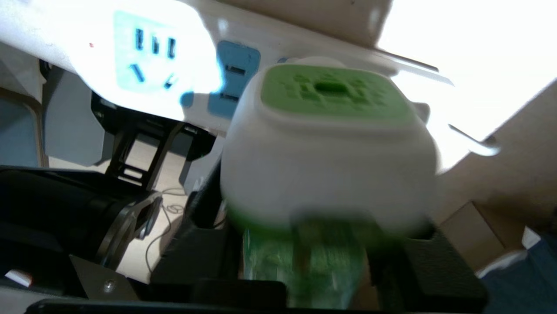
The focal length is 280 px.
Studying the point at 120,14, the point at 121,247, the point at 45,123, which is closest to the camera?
the point at 120,14

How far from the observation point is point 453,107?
0.16 metres

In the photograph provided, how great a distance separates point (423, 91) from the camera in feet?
0.49

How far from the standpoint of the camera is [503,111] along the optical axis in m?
0.16

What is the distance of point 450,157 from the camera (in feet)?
0.57

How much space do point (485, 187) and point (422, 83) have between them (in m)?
1.35

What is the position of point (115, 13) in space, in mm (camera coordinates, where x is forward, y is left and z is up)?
(131, 77, 68)

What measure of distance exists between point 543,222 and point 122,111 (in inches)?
70.93

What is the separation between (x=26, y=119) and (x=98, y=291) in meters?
0.89

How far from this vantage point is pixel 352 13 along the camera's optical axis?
0.427ft

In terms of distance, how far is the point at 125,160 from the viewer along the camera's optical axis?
2.313 feet

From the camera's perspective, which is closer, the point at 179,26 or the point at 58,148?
the point at 179,26

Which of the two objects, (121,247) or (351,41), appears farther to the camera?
(121,247)

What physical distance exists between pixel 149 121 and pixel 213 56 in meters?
0.69

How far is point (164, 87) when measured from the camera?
152 mm

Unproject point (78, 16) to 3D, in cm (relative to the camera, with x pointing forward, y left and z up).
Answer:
(13.3, 9.6, 6.7)

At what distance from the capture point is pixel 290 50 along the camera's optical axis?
13.7 cm

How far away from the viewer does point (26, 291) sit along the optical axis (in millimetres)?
241

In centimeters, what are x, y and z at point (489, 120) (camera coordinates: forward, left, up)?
(15.9, -11.9, 2.2)

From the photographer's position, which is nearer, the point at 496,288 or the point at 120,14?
the point at 120,14

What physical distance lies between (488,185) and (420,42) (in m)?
1.36

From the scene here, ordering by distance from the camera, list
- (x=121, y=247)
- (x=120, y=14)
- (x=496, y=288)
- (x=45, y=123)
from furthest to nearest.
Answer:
(x=496, y=288), (x=45, y=123), (x=121, y=247), (x=120, y=14)

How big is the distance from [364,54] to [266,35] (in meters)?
0.05
